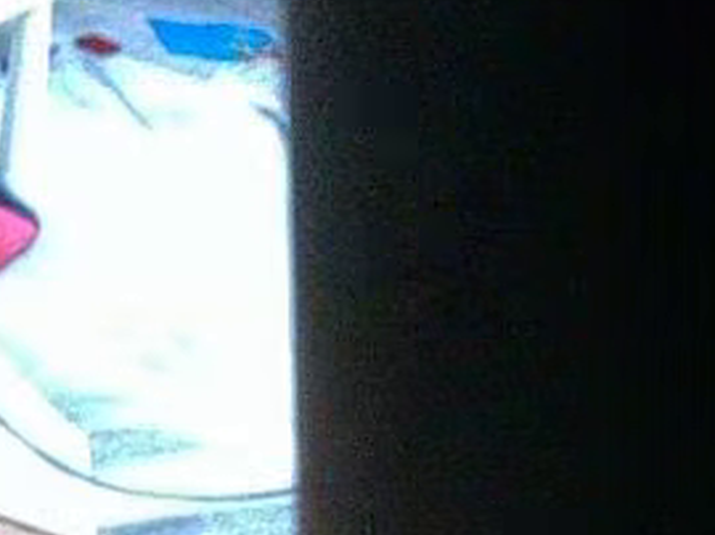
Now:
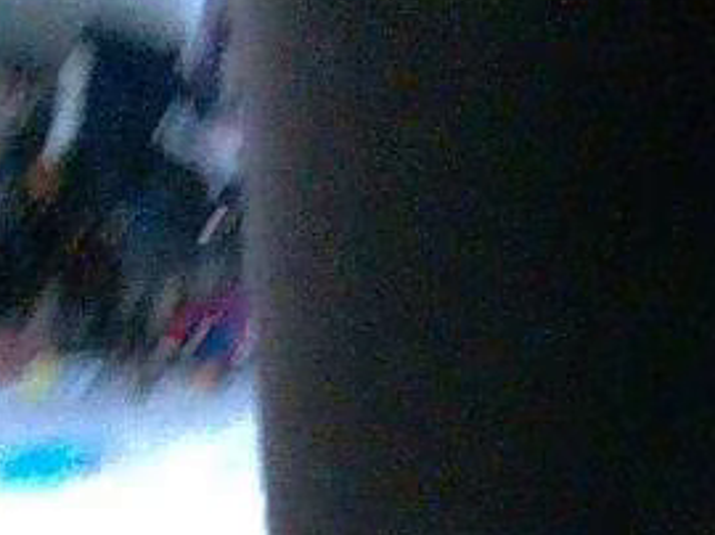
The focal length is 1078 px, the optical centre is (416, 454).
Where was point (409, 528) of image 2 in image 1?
moved
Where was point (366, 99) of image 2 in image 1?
moved
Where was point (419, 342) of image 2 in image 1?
moved
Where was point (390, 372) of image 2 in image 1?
moved
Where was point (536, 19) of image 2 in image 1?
moved
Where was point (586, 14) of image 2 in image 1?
moved
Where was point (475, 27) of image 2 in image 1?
moved
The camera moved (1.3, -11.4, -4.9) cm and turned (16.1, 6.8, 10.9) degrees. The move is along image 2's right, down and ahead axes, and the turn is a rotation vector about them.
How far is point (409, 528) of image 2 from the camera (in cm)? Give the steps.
Same point in image 1: it moved, so can't triangulate
Depth by eye ≈ 6.3 cm
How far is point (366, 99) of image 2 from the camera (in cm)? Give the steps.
Same point in image 1: it moved, so can't triangulate
Depth by eye ≈ 5.7 cm
